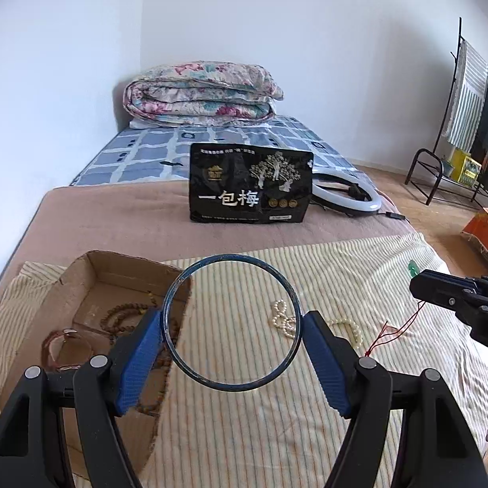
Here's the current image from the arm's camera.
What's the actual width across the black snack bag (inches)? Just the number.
5.8

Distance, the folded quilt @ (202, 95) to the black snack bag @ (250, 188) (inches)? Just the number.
31.1

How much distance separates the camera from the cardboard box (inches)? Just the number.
12.0

